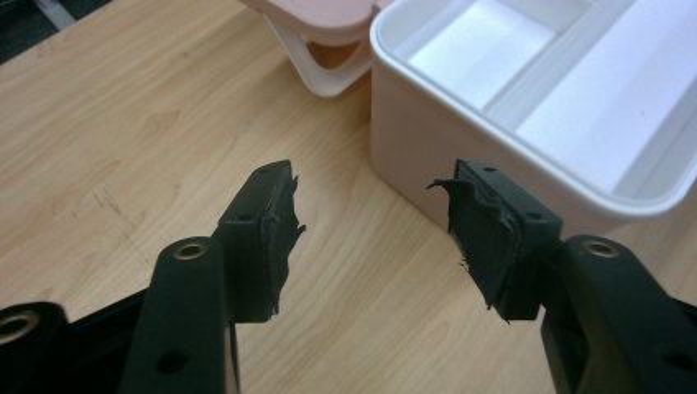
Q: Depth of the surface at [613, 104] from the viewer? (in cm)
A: Somewhere near 18.9 cm.
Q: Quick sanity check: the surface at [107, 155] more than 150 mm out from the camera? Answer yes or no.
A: Yes
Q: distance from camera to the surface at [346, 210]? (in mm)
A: Its depth is about 281 mm.
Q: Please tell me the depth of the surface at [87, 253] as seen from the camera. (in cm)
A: 27.1 cm from the camera.
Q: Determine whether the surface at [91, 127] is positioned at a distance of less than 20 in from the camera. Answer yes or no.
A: Yes
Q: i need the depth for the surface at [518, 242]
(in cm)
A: Looks like 7.8 cm.
